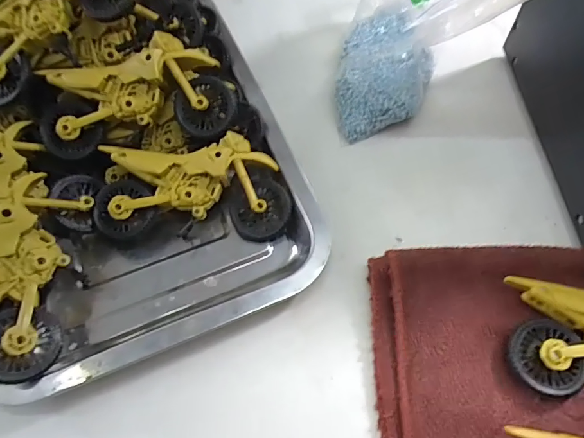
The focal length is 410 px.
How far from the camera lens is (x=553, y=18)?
0.280 metres

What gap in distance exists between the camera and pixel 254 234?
255 millimetres

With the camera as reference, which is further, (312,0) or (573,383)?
(312,0)

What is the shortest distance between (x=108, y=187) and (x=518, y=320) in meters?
0.255

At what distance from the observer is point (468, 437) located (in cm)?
19.6

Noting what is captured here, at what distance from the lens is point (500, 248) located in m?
0.232

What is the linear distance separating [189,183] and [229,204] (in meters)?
0.029

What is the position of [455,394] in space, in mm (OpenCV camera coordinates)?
(84, 90, 205)

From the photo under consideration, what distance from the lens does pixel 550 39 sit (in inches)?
11.24

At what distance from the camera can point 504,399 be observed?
20.4cm

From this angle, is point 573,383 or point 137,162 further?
point 137,162

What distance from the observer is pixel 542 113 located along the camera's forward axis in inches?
11.91

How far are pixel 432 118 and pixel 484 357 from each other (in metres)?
0.167

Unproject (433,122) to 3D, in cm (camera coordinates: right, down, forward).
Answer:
(10.3, -7.0, 29.1)

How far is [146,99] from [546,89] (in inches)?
11.13

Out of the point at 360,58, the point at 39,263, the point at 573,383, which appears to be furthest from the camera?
the point at 360,58

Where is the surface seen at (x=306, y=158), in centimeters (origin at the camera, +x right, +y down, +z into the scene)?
(1.0, -4.1, 27.6)

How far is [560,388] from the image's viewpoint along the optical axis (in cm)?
19.7

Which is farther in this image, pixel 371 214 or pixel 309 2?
pixel 309 2

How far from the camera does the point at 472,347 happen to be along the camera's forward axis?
8.47 inches

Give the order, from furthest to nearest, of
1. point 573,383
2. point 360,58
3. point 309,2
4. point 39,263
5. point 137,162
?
point 309,2 > point 360,58 > point 137,162 > point 39,263 > point 573,383

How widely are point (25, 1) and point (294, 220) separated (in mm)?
213

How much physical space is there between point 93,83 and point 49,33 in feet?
0.141
